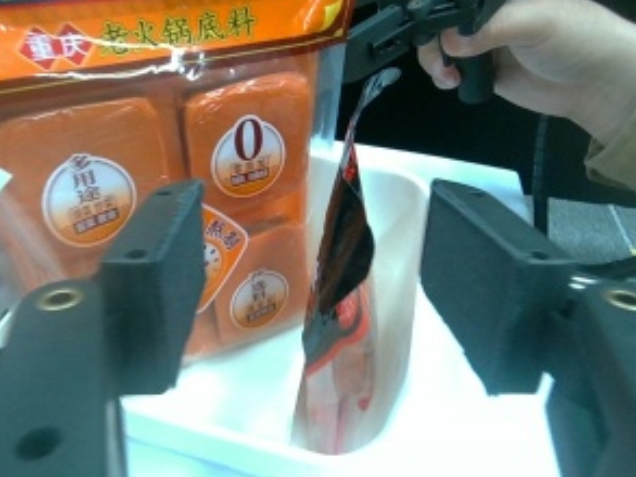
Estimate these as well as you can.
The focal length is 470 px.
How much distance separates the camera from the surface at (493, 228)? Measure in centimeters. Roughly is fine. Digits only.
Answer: 9
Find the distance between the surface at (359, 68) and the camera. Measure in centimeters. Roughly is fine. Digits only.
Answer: 24
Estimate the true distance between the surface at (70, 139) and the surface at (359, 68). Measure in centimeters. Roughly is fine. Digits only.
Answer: 15
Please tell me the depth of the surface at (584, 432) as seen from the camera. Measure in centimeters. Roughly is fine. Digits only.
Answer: 7
